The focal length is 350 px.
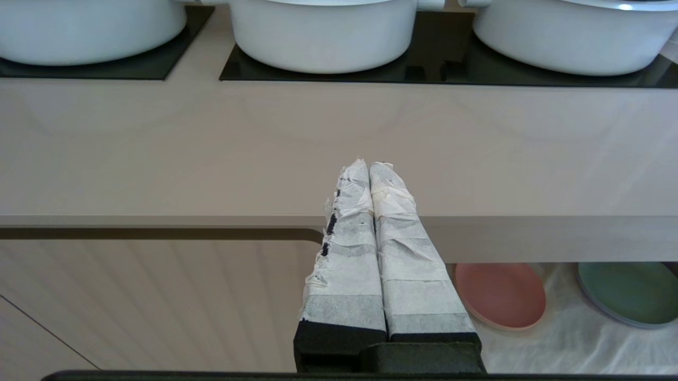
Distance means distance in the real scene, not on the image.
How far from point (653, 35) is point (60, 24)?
0.878 meters

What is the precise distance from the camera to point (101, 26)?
0.507 metres

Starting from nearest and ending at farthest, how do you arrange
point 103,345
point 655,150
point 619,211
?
point 619,211, point 655,150, point 103,345

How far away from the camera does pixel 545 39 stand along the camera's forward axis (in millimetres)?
542

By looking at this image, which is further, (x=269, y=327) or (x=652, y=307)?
(x=652, y=307)

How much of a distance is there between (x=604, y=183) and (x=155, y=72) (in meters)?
0.625

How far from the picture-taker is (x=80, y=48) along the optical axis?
1.686 ft

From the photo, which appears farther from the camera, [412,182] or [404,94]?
[404,94]

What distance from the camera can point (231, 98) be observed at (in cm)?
48.2

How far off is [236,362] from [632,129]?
69.6 cm

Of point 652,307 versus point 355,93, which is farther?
point 652,307

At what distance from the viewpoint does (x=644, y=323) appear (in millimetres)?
688

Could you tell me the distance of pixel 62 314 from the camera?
448 millimetres

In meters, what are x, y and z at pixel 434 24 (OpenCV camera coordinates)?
(0.197, -0.359, 0.714)

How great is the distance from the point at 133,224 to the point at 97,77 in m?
0.316

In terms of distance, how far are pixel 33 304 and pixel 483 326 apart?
74.2 centimetres

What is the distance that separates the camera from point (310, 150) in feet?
1.337

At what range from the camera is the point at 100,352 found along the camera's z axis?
53.9 centimetres

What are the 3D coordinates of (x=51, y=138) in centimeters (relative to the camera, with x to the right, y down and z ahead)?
(-35.1, -7.0, 41.1)

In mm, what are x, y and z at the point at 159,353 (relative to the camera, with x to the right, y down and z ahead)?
(-290, 254, 545)

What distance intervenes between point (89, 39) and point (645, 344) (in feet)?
3.787

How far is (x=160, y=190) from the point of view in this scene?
1.160 ft

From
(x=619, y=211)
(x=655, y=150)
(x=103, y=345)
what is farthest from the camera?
(x=103, y=345)
